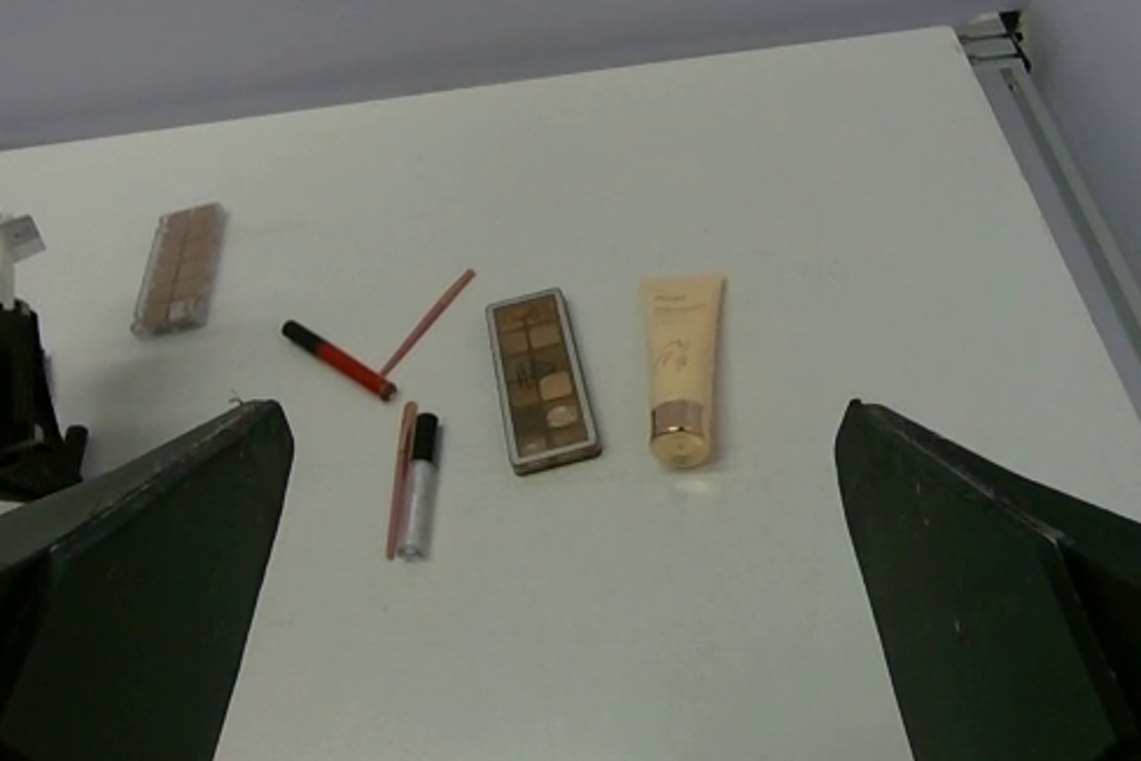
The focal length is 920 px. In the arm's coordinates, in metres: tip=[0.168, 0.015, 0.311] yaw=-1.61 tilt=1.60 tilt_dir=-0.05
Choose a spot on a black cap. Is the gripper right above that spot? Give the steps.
Black cap: at (428, 428)
Where the gripper would land: below the picture
Offset right in the picture ≈ -0.137 m
Offset up in the picture ≈ 0.224 m
Picture right, in the arm's axes = (cos(yaw), sin(yaw)) = (cos(-1.61), sin(-1.61)) = (-0.039, -0.999)
Picture up, in the arm's axes = (-sin(yaw), cos(yaw)) = (0.999, -0.039)
Move = offset right × picture right + offset up × picture up = -0.137 × (-0.039, -0.999) + 0.224 × (0.999, -0.039) = (0.229, 0.128) m
Goal = tip + move = (0.168, 0.015) + (0.229, 0.128) = (0.397, 0.143) m
Length of the move = √(0.229² + 0.128²) = 0.262 m
Lined up (within 0.02 m)? 0.262 ≥ 0.02, so no
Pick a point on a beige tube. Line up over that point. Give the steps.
Beige tube: at (682, 306)
Where the gripper would land: below the picture
Offset right in the picture ≈ 0.019 m
Offset up in the picture ≈ 0.292 m
Picture right, in the arm's axes = (cos(yaw), sin(yaw)) = (cos(-1.61), sin(-1.61)) = (-0.039, -0.999)
Picture up, in the arm's axes = (-sin(yaw), cos(yaw)) = (0.999, -0.039)
Move = offset right × picture right + offset up × picture up = 0.019 × (-0.039, -0.999) + 0.292 × (0.999, -0.039) = (0.291, -0.030) m
Goal = tip + move = (0.168, 0.015) + (0.291, -0.030) = (0.459, -0.015) m
Length of the move = √(0.291² + (-0.030)²) = 0.293 m
Already lined up (within 0.02 m)? 0.293 ≥ 0.02, so no
